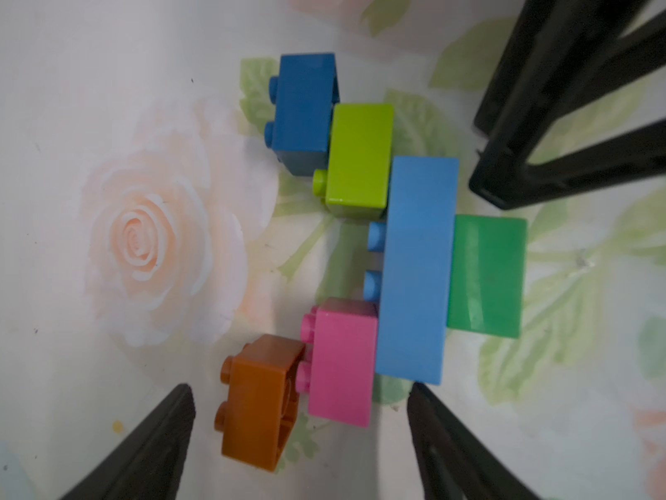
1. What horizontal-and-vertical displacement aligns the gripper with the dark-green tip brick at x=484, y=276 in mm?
55 millimetres right, 41 millimetres up
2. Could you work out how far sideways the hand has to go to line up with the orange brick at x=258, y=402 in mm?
16 millimetres left
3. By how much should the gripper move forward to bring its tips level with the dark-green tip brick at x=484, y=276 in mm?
roughly 9 millimetres
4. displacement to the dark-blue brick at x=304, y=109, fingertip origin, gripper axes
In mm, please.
0 millimetres right, 82 millimetres up, 46 millimetres forward
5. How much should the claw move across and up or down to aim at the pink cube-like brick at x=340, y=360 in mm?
12 millimetres right, 14 millimetres up
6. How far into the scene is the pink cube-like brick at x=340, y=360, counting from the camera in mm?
roughly 92 millimetres
